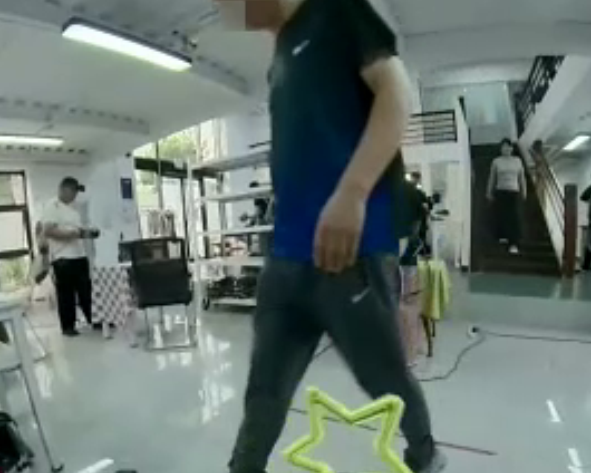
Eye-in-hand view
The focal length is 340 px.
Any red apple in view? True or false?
False.
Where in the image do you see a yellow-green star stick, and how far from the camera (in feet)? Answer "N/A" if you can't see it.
<357, 433>, 5.0 feet
